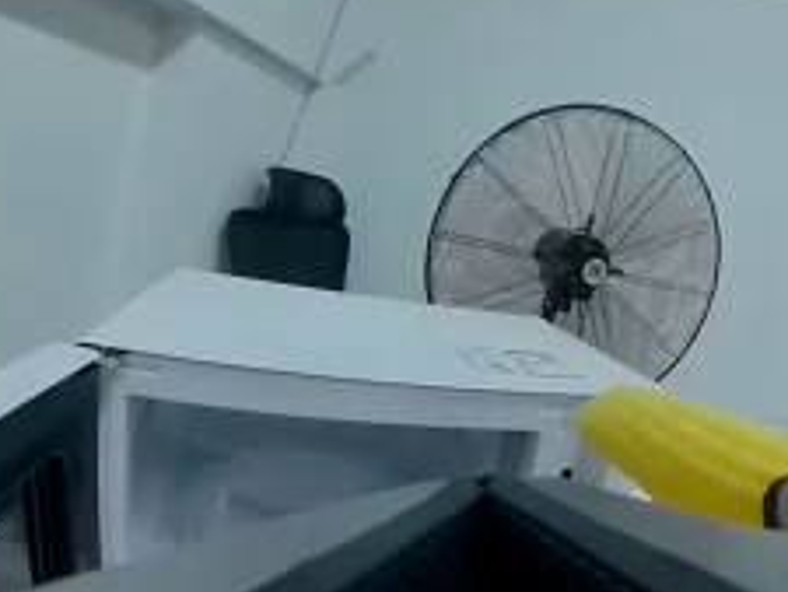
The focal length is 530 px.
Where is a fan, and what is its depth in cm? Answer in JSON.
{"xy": [583, 218], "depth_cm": 129.1}
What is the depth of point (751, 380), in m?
1.661
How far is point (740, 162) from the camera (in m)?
1.661
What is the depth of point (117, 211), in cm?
116.3
